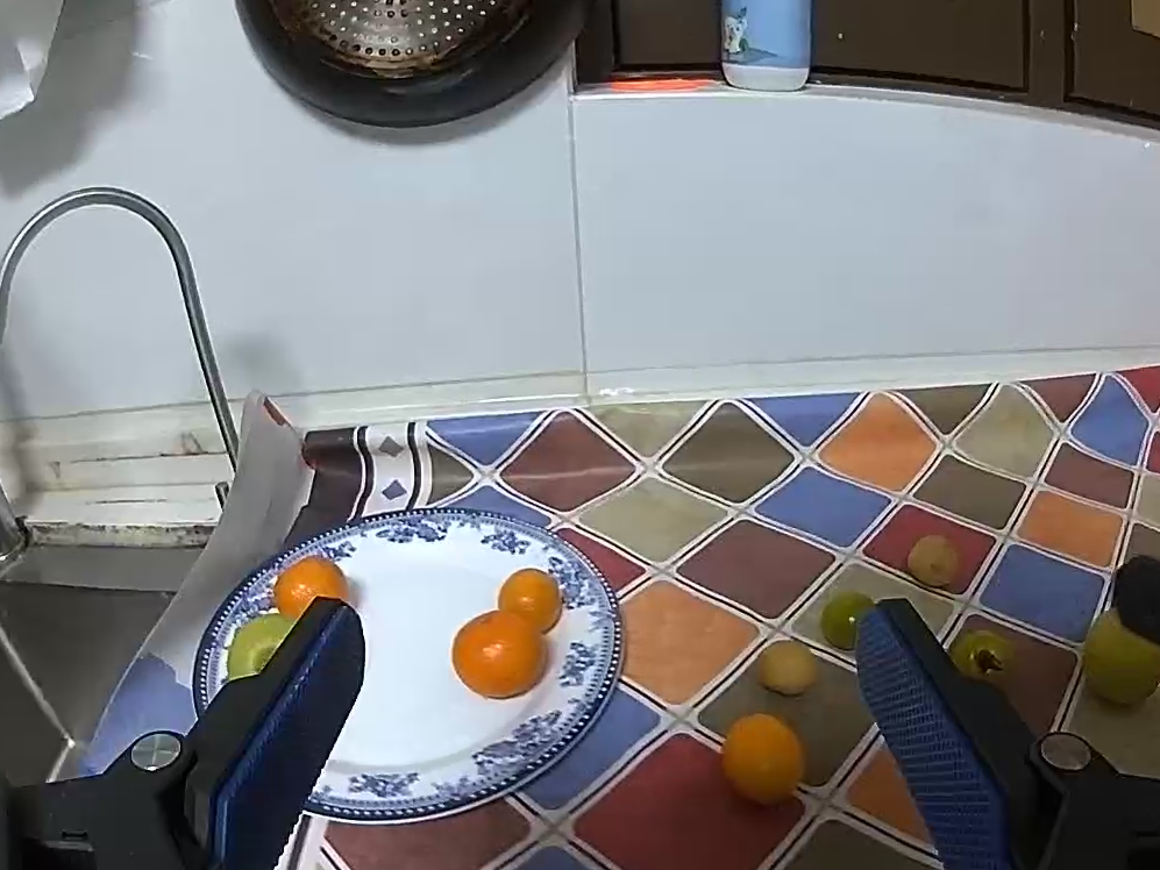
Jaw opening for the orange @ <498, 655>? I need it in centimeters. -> 4.1 centimeters.
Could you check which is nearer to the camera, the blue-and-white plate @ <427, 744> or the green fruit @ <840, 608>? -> The blue-and-white plate.
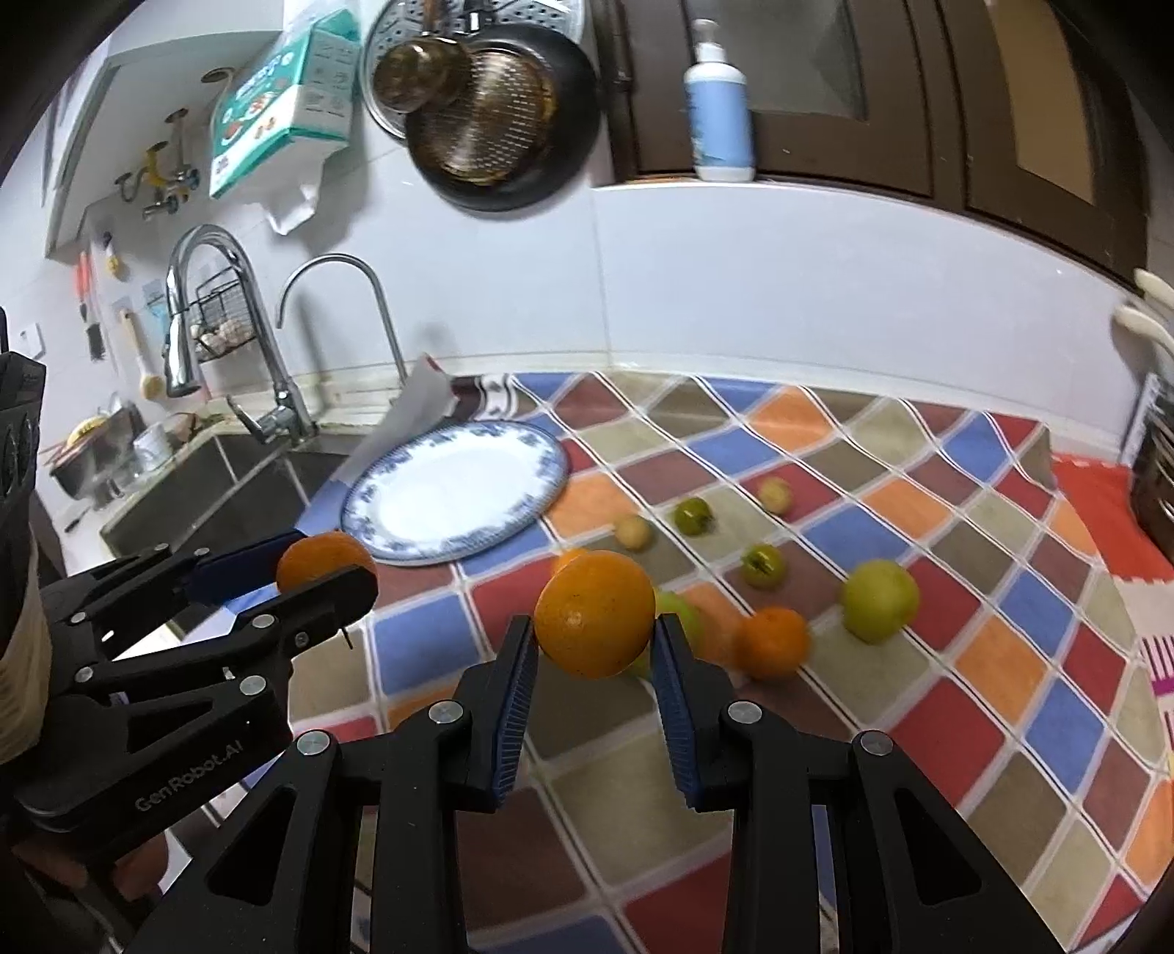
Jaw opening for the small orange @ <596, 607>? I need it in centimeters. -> 3.2 centimeters.
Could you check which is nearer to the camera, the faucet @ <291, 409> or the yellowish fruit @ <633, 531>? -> The yellowish fruit.
